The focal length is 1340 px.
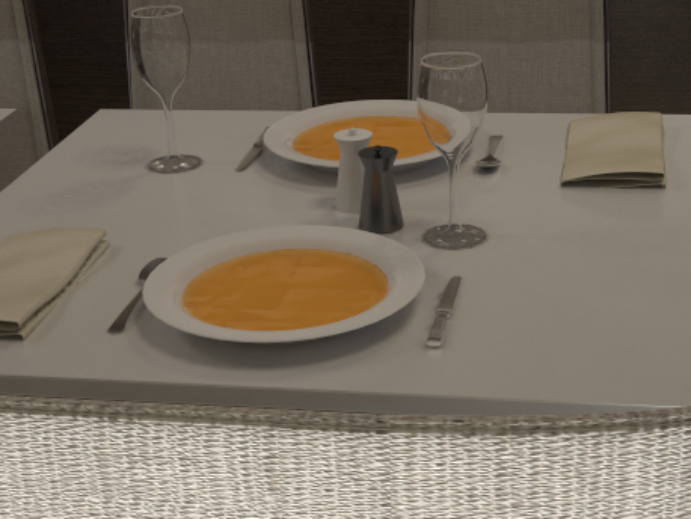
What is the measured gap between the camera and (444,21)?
252 centimetres

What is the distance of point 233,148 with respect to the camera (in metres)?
2.07

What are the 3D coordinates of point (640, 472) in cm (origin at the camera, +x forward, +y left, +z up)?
(61, -14, -10)

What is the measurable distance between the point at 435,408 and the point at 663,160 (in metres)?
0.68

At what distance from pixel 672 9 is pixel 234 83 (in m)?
1.38

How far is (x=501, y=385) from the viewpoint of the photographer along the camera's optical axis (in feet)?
4.37

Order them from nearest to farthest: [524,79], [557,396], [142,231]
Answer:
[557,396] → [142,231] → [524,79]

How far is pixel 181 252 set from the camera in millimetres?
1609

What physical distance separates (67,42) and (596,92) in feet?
6.10

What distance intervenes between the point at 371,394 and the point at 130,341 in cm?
30

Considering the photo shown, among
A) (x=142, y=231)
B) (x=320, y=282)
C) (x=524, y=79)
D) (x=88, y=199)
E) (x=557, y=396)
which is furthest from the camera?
(x=524, y=79)

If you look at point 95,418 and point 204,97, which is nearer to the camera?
point 95,418

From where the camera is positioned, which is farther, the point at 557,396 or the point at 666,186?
the point at 666,186

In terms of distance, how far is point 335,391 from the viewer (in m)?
1.34

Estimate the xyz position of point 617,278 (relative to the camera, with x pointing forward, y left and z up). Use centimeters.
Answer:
(155, -32, -2)

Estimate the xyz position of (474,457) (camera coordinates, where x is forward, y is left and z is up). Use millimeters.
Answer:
(609, -59, -91)

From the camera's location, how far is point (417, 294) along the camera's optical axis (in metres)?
1.54

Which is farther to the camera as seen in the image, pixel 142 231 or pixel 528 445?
pixel 142 231

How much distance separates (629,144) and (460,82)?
1.52 feet

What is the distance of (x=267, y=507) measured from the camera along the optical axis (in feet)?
2.08

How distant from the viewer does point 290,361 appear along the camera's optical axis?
4.61ft

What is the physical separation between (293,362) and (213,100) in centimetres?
132

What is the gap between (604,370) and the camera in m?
1.35
